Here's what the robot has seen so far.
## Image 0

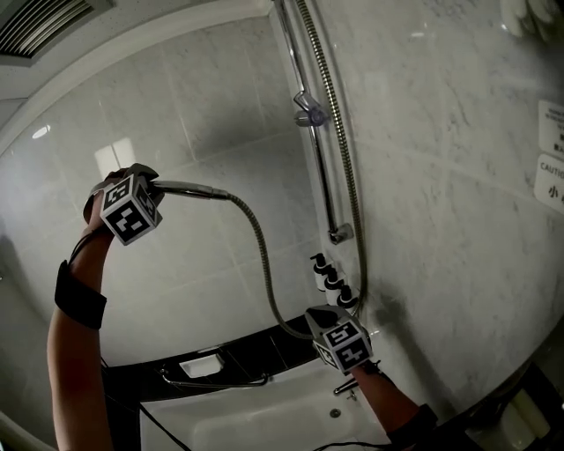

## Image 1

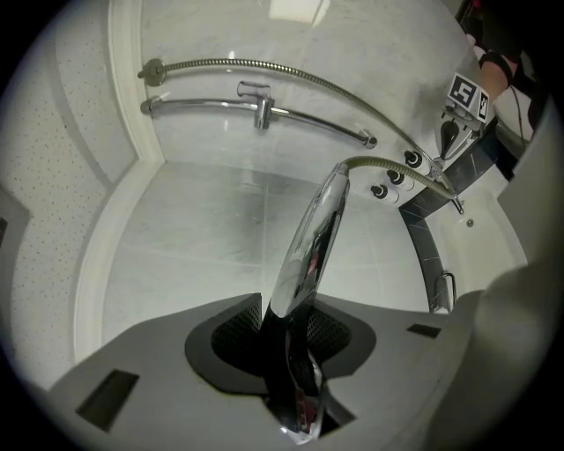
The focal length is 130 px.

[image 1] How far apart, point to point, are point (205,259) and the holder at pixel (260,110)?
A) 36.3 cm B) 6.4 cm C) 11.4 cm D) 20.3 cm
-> A
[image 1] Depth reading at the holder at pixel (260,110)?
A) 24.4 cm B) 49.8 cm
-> A
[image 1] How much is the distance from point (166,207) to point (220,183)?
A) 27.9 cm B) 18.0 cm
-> B
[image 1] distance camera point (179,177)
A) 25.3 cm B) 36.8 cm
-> B
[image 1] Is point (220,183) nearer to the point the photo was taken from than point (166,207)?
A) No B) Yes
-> A
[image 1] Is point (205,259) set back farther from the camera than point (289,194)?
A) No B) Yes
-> A
